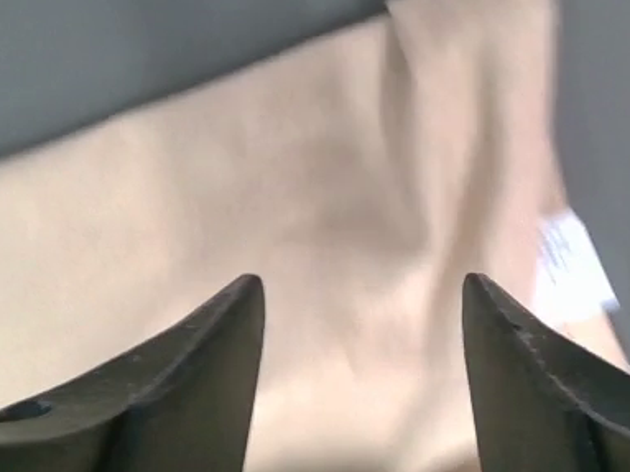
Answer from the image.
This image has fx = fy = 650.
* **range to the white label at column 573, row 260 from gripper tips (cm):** 7.7
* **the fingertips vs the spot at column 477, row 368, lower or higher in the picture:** higher
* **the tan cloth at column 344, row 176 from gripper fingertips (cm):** 4.1
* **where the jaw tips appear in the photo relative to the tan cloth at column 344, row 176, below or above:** below
